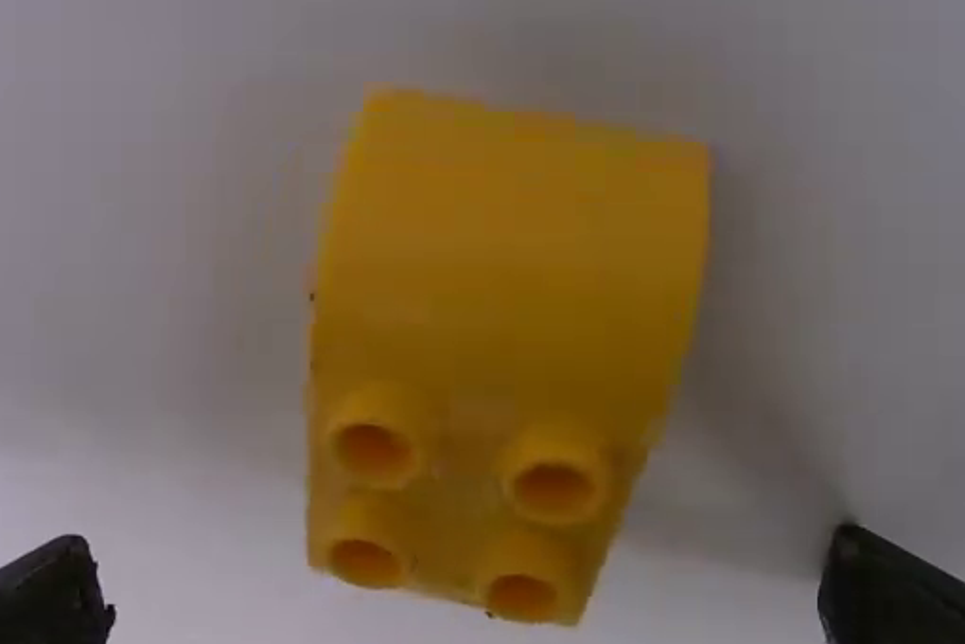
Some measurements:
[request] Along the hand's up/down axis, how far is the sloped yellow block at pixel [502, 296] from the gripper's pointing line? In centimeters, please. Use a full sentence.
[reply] The up/down move of the end effector in its own frame that lines it up with the sloped yellow block at pixel [502, 296] is 4.7 cm up.
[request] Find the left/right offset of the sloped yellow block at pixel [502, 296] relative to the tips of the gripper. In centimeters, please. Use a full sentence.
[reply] The side-to-side move that centers the gripper on the sloped yellow block at pixel [502, 296] is 0.3 cm right.
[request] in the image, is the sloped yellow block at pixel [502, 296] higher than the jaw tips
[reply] Yes.
